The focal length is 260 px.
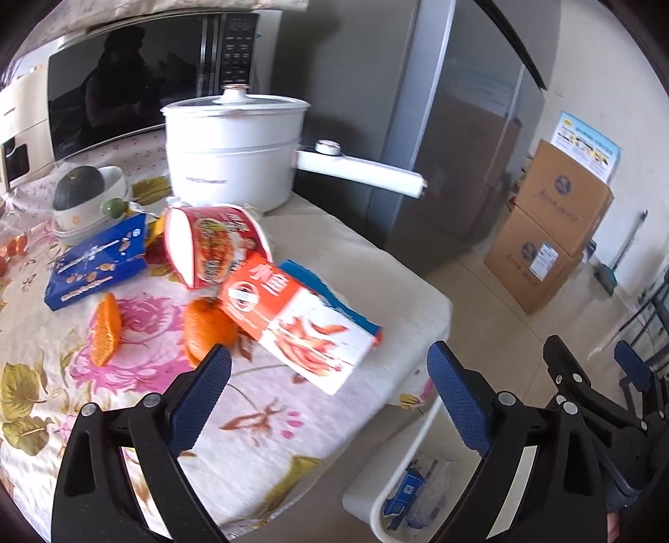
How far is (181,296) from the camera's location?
0.844 feet

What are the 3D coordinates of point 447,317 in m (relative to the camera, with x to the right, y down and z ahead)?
(0.148, 0.051, 0.298)

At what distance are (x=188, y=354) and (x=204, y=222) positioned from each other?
4.95 inches

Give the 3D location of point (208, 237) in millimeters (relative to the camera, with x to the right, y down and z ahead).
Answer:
(-114, -37, 223)

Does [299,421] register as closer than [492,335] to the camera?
Yes

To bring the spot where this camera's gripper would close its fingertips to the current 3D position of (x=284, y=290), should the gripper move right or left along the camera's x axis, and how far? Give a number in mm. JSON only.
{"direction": "left", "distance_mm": 35}

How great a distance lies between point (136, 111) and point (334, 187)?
1.601 feet

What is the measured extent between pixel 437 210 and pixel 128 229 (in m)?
0.60

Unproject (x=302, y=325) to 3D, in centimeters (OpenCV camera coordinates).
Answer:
(-2.0, 3.6, 18.9)

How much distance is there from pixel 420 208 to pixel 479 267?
0.63m

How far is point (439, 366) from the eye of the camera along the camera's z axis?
9.8 cm

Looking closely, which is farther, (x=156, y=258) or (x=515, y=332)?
(x=515, y=332)

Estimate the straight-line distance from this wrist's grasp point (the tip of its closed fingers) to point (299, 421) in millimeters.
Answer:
103

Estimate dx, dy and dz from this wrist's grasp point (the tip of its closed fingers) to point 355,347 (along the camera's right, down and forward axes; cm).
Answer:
(1.9, 1.7, 5.1)

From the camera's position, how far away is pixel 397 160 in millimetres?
421

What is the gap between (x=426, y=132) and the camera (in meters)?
0.36

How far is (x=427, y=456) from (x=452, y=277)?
2.102 feet

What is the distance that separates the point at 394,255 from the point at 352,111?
0.33m

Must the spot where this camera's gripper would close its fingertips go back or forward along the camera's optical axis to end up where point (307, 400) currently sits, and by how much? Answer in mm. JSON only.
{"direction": "forward", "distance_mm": 70}

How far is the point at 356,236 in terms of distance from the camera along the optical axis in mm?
393

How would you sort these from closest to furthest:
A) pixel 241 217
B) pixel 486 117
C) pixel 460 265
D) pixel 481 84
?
1. pixel 241 217
2. pixel 481 84
3. pixel 486 117
4. pixel 460 265

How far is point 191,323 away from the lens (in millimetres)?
201

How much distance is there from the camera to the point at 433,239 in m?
0.65

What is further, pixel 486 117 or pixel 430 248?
pixel 430 248

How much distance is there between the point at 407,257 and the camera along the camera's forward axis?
0.62 meters

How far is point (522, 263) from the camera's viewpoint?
796 mm

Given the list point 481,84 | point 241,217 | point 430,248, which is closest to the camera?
point 241,217
